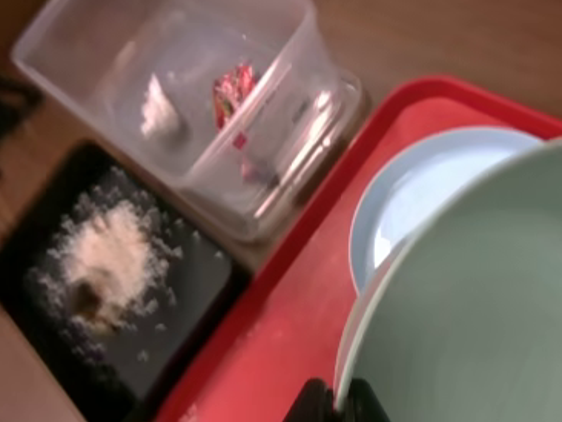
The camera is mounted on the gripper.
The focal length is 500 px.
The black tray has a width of 17.9 cm.
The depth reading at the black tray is 45.3 cm.
